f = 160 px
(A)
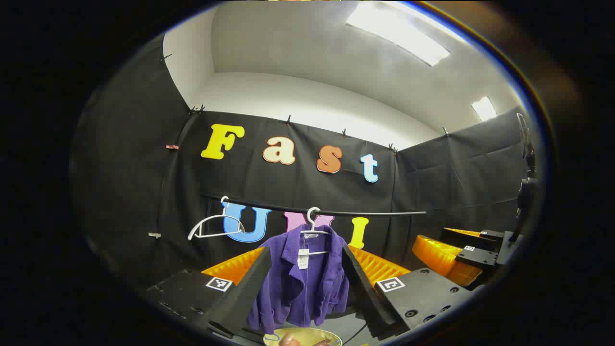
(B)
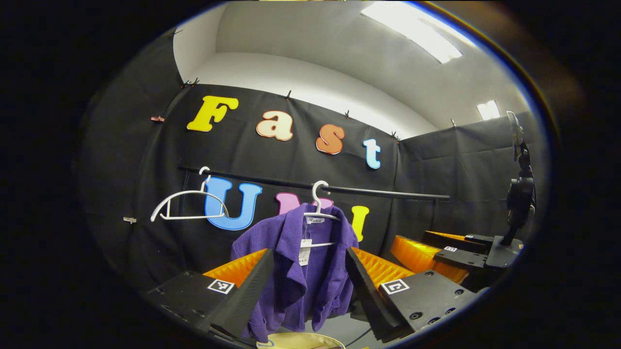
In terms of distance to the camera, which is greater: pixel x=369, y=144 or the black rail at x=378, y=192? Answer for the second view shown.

Pixel x=369, y=144 is deeper.

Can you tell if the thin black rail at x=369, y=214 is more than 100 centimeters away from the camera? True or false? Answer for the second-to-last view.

false

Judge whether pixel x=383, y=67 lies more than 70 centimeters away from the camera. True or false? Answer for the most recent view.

true

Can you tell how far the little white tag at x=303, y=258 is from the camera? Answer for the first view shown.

I'd say 46 centimeters.

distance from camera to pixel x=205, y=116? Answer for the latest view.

It's 76 centimeters away.

